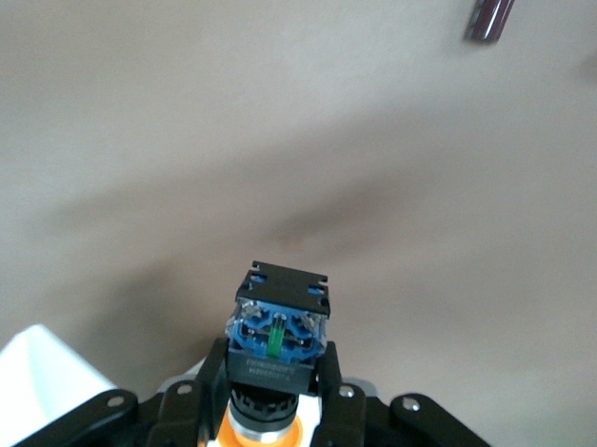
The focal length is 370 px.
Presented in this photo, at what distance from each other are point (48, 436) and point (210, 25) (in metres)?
0.400

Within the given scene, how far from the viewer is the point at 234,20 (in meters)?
0.387

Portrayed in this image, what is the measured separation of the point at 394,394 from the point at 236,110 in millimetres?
441

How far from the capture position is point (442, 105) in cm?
38.8

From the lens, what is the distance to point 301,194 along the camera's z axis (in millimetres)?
442

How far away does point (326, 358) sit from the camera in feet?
0.455

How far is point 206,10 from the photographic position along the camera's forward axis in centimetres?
38.8

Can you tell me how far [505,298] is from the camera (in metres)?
0.452

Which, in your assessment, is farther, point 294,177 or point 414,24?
point 294,177

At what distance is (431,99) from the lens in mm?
387

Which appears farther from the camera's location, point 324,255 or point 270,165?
point 324,255

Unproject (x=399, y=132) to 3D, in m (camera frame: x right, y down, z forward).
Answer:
(0.111, -0.100, 0.403)

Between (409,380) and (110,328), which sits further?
(110,328)

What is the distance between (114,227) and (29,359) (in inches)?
8.69

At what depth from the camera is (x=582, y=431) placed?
0.503 meters

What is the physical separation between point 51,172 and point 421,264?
1.597 ft

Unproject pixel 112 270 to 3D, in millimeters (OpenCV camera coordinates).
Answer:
(-261, 66, 516)
